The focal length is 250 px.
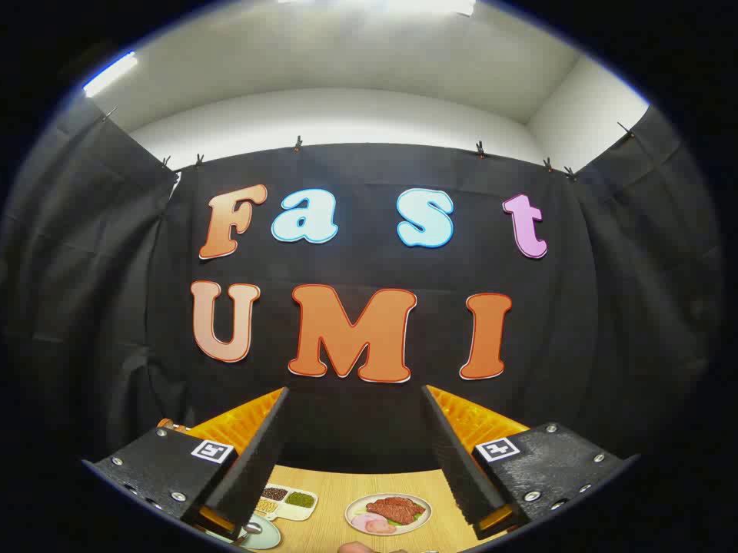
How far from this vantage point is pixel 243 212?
77.1 centimetres

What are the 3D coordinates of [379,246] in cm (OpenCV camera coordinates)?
(3.1, -10.3, 73.5)

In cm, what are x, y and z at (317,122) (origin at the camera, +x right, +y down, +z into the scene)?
(-23.2, -84.8, 97.1)

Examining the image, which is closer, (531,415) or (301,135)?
(531,415)

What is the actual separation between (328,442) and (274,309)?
0.539 meters

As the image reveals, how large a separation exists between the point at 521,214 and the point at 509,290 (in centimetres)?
31.1

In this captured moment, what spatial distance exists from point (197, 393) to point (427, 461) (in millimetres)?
904

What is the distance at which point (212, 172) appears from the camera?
2.681ft

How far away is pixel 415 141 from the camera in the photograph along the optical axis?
94.1 centimetres

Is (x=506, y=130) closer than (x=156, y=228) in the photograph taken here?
No

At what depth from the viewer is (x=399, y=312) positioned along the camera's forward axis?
70.4cm

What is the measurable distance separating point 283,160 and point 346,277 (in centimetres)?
56.5

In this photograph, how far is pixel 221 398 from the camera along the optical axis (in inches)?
27.29

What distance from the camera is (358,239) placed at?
2.430 feet

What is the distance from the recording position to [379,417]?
2.176 feet

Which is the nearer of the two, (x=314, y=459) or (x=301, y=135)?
(x=314, y=459)

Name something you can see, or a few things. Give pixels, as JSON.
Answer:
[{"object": "wooden table", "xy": [328, 498]}, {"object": "small dish", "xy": [267, 534]}, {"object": "divided tray", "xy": [287, 501]}]

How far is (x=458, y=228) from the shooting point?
2.409 feet
